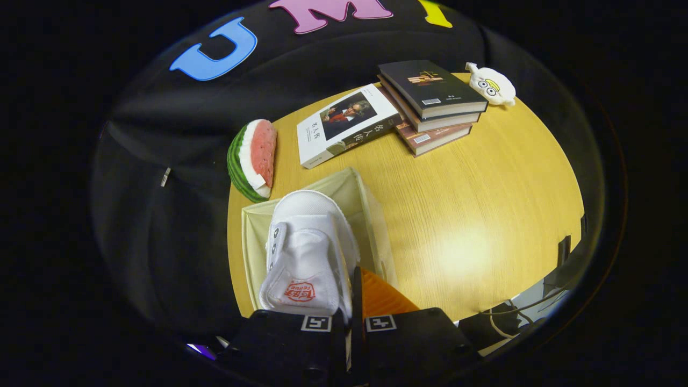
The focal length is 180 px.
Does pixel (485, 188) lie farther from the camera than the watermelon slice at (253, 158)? No.
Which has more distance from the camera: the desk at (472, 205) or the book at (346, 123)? The book.
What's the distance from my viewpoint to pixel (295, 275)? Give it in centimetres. Around 11.5cm.
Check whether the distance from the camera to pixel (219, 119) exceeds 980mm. No.
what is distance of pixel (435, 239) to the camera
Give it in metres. Around 0.307m.
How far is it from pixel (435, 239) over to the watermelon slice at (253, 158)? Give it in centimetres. Around 47.2cm.
